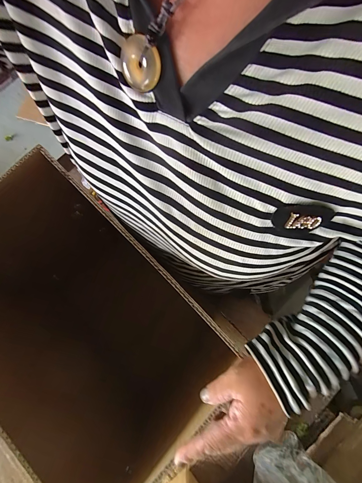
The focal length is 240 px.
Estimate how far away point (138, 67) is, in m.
0.16
